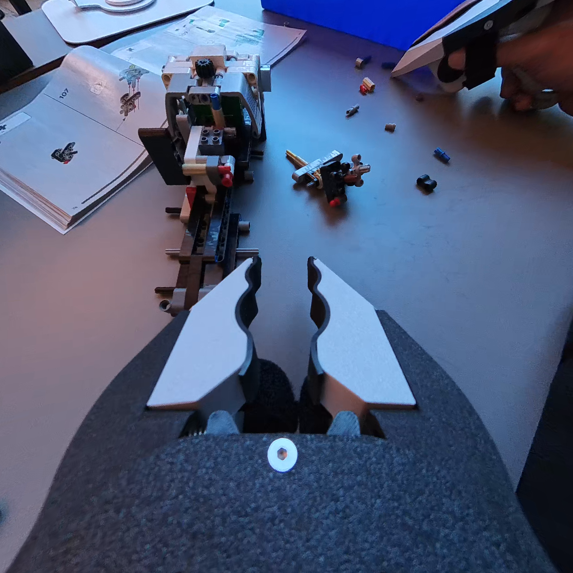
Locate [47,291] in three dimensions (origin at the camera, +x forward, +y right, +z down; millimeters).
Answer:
(177, -175, 4)

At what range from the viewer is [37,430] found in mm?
140

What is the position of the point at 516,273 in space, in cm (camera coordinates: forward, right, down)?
(17.9, 17.0, -0.9)

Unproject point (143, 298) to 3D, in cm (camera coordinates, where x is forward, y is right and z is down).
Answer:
(17.4, -10.4, 0.9)

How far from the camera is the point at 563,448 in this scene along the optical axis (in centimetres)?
12.9

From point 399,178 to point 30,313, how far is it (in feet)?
1.017

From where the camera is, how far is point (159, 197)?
21.3 centimetres

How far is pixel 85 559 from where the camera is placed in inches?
1.47

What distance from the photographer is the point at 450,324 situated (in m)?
0.164

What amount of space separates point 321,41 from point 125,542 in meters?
0.471

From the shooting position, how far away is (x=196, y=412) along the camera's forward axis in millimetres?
62

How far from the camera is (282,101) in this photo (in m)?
0.269

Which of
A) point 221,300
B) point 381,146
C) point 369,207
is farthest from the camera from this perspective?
point 381,146

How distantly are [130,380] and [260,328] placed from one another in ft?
0.327

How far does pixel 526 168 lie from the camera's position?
223 mm

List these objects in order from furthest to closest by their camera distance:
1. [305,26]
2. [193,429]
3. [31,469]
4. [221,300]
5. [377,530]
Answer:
[305,26]
[31,469]
[221,300]
[193,429]
[377,530]

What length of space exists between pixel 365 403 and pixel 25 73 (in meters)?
0.507

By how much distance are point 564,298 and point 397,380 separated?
0.193 m

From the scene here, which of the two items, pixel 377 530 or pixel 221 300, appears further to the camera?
pixel 221 300

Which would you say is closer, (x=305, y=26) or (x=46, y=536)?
(x=46, y=536)

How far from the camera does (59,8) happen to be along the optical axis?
1.178ft

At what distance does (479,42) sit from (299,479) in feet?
1.141

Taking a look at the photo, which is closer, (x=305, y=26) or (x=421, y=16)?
(x=421, y=16)
